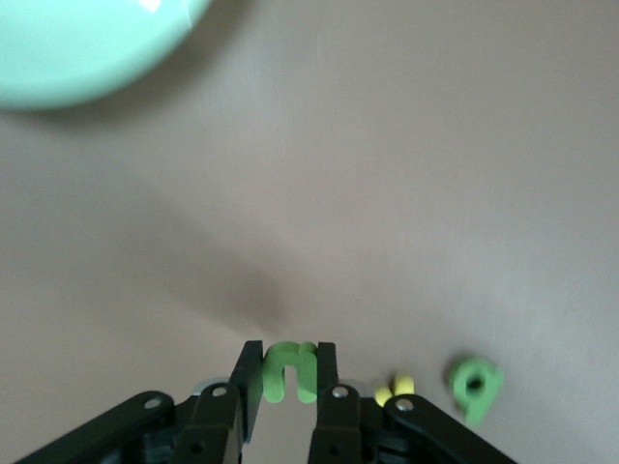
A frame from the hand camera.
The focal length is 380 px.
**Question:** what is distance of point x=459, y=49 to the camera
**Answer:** Point x=459, y=49 sits about 0.180 m away.

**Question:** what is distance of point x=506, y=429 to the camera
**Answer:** Point x=506, y=429 sits about 0.206 m away.

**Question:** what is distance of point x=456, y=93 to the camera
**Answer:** Point x=456, y=93 sits about 0.183 m away.

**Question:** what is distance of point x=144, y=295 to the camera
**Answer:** Point x=144, y=295 sits about 0.196 m away.

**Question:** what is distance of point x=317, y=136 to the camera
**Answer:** Point x=317, y=136 sits about 0.186 m away.

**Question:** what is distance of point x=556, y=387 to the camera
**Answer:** Point x=556, y=387 sits about 0.203 m away.

